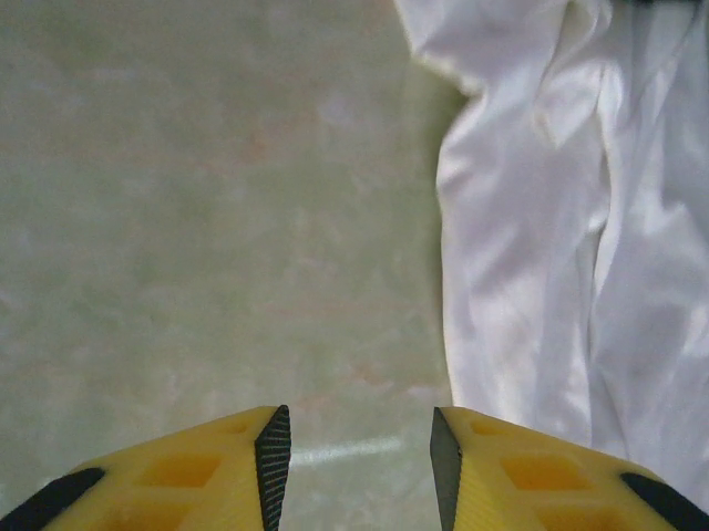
Query: Give me the range from the camera to the long white cloth t-shirt seen at x=554, y=221. [centimeters]
Result: Around 24.1cm.
Query: Estimate the real-world distance between the point at x=430, y=204 and the long white cloth t-shirt seen at x=554, y=221. [centimeters]
Result: Estimated: 7.4cm.
Query: Is the point at x=607, y=297 nearer to the camera than the point at x=350, y=299, or the other way round?
Result: The point at x=350, y=299 is the nearer one.
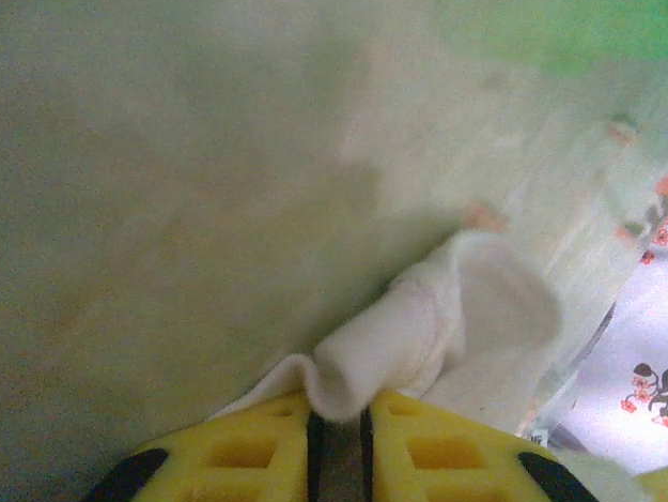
Query: Give me the range from the camera to the point at x=417, y=162. [centimeters]
Result: Around 7.7cm.
Query: Estimate the real-world distance between the white t-shirt seen at x=452, y=320 and the point at x=430, y=395. [centimeters]
Result: Estimated: 2.0cm.
Query: Is the point at x=576, y=154 nearer to the camera than the white t-shirt seen at x=452, y=320, or the other way round?
Result: The white t-shirt seen at x=452, y=320 is the nearer one.
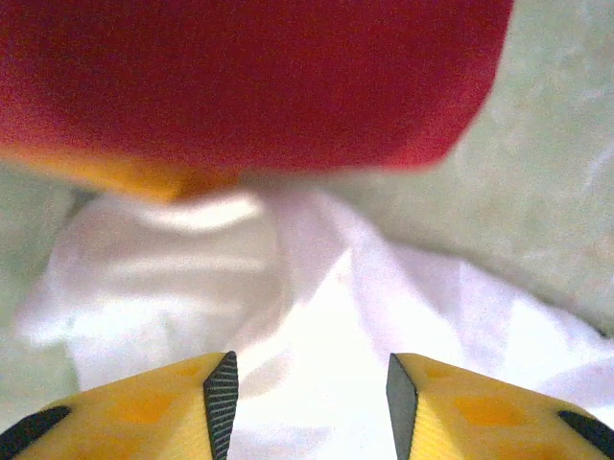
Query: Give me the range from the camera to the point at x=583, y=244. [centimeters]
Result: Around 20.5cm.
Query: Estimate the real-world distance between the white cloth seen at x=317, y=307 and the point at x=229, y=186. [centimeters]
Result: Estimated: 6.2cm.
Query: Is the white cloth seen at x=317, y=307 nearer to the camera than the point at x=264, y=193, or the other way round?
Result: The point at x=264, y=193 is the nearer one.
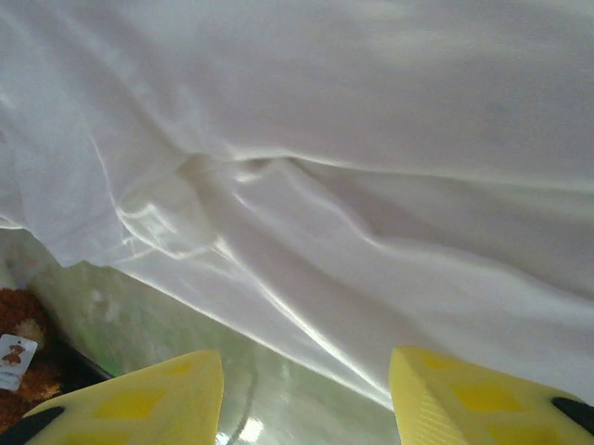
Query: Give me the range from the camera to the cloth seen at x=353, y=185. [centimeters]
Result: Around 13.2cm.
Query: Estimate the real-world distance between the cloth seen at x=353, y=185 and the point at x=423, y=207. [centimeters]
Result: Estimated: 2.6cm.
Query: Is the point at x=122, y=233 nearer to the camera than the point at x=423, y=207, or the other way round?
Result: The point at x=423, y=207 is the nearer one.
